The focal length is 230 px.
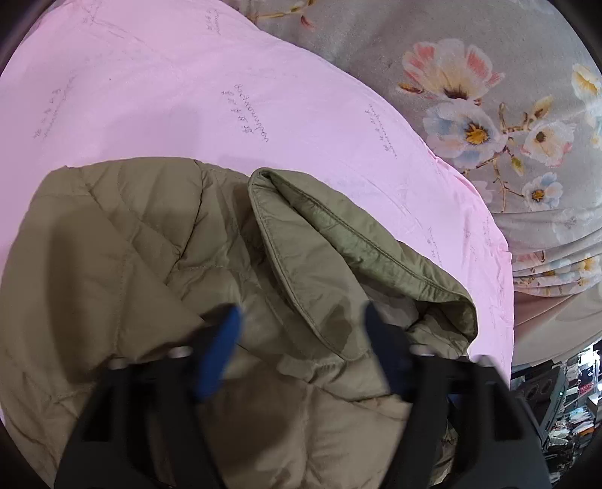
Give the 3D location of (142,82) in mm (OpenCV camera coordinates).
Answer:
(-164, -166, 150)

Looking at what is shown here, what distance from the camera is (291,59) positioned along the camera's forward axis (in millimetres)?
303

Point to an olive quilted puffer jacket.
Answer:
[113, 245]

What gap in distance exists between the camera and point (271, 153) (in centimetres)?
21.9

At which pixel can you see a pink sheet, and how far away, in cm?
[188,94], 18.5 cm

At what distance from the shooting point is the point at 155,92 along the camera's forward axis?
16.0cm

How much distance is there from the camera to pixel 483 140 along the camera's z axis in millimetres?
385

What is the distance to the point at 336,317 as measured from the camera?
11.9 centimetres

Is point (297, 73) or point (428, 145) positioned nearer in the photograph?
point (297, 73)

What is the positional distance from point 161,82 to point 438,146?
1.938ft

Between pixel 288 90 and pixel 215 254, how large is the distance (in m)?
0.265

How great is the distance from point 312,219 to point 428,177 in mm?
386

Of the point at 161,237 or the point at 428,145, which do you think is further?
the point at 428,145

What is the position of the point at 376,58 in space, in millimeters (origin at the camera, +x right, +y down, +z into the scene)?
(151, -370, 332)

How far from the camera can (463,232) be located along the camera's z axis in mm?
437

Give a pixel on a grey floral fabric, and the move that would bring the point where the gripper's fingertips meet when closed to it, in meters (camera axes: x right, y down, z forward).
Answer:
(470, 94), offset (0.356, -0.348, 0.175)

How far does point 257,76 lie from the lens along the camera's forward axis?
0.252 meters

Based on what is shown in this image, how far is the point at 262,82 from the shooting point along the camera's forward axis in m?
0.253

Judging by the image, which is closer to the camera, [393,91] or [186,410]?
[186,410]

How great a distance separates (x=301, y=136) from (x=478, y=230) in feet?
1.879
